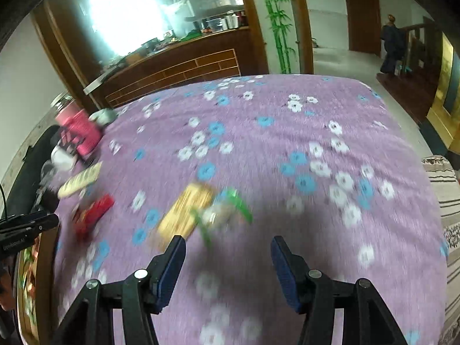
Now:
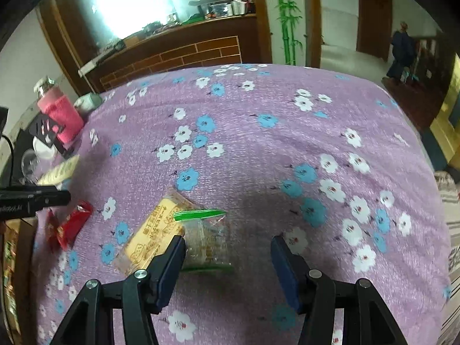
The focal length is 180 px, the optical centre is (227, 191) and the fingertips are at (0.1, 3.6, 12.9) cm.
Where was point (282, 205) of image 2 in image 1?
[281, 182]
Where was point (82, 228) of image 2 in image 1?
[112, 220]
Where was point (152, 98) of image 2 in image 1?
[166, 111]
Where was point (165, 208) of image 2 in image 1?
[190, 193]
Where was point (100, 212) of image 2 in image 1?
[131, 204]
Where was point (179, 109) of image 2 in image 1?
[192, 119]
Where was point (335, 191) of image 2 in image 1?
[322, 169]
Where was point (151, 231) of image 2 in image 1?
[179, 212]
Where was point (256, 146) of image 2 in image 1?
[258, 142]
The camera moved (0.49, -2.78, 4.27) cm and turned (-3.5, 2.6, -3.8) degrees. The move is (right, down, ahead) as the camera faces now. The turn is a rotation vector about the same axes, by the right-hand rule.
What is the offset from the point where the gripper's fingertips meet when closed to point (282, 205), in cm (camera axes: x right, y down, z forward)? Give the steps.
Same point in image 1: (281, 182)
Lens distortion: small
Without the rotation = (281, 182) rotated by (3.5, -2.6, 3.8) degrees = (273, 174)
Shift in y = 174 − 205 = -31 px
Pixels from centre = 174 − 191 = -17 px
Depth = (focal length × move down − pixels from centre × move ahead) / shift = (180 × (-2.78) − (-17) × 4.27) / (-31) = (-500.4 − (-72.59)) / (-31) = -427.81 / (-31) = 13.8 cm
Right of the camera = (x − centre x) × depth / focal length = (282 − 227) × 13.8 / 180 = 4.2 cm
Down from the camera = (y − centre y) × depth / focal length = (205 − 191) × 13.8 / 180 = 1.1 cm
Offset = (right, down, depth) − fingertips = (4.2, 1.1, 13.8) − (0.1, 3.6, 12.9) = (4.1, -2.5, 0.9) cm
If I closed now, would that point be between the fingertips? no
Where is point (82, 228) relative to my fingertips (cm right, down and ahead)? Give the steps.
Same point in image 1: (112, 220)
Lens distortion: too large to triangulate
Estimated depth ≈ 16.0 cm
Right of the camera ≈ -17.4 cm
Down from the camera ≈ 4.5 cm
Offset = (right, down, depth) − fingertips = (-17.4, 4.5, 16.0) − (0.1, 3.6, 12.9) = (-17.5, 0.9, 3.1) cm
If I closed now, would that point be between the fingertips? no
